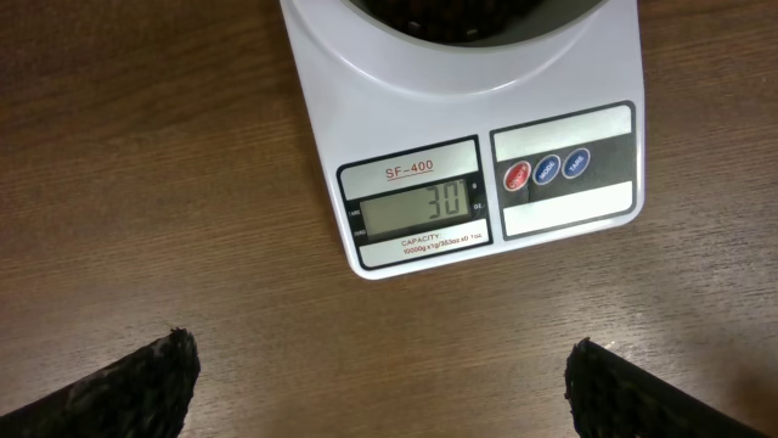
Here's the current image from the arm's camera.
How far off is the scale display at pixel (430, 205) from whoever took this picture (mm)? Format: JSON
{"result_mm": 194}
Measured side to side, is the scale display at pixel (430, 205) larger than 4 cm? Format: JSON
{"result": false}
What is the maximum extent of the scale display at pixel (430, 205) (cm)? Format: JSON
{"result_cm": 5.1}
